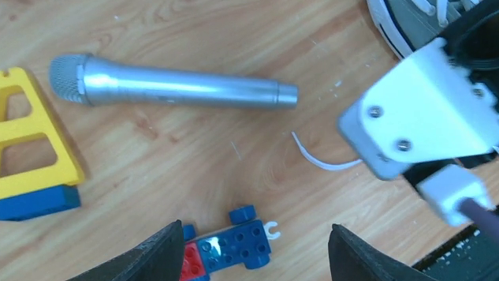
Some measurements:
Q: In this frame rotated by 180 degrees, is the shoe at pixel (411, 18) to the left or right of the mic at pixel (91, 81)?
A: left
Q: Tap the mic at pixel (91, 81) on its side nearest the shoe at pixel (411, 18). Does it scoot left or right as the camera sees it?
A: left
